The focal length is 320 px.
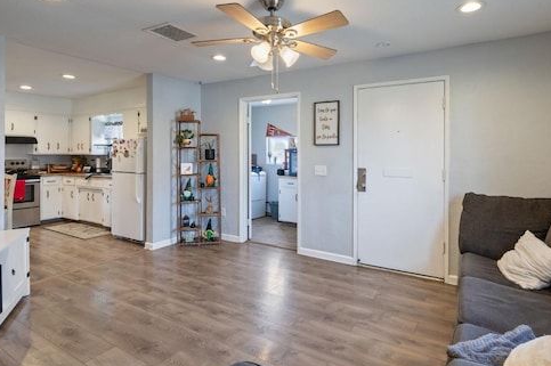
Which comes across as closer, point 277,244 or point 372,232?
point 372,232

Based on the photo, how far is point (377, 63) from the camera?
349cm

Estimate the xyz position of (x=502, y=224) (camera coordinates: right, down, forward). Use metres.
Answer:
(1.89, 0.34, 2.54)

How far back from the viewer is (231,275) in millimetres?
3596

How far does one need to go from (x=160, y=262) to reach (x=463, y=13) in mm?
4047

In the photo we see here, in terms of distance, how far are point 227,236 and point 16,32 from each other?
3.38 m

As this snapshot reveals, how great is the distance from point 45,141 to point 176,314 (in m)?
5.65

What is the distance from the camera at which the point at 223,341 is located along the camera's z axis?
2.37 m

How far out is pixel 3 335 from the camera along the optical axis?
254cm

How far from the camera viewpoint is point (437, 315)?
2.62 meters

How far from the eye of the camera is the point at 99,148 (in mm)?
6709

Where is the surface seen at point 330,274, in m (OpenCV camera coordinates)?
(0.62, 1.00, 3.57)

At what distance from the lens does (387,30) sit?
2671 millimetres

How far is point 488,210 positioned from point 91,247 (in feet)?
16.1

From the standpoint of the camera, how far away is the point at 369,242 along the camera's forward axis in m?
3.72

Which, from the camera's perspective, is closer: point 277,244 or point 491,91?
point 491,91

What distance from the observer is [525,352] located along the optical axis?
43.4 inches

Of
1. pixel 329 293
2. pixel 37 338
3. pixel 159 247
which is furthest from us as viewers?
pixel 159 247

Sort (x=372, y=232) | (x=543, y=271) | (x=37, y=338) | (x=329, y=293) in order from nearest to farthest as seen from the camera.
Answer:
(x=543, y=271) < (x=37, y=338) < (x=329, y=293) < (x=372, y=232)

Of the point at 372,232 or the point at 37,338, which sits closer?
the point at 37,338

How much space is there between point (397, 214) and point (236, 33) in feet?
8.20

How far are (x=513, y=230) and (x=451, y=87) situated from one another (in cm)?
149

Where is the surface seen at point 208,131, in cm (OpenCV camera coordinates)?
(-104, -82, 510)
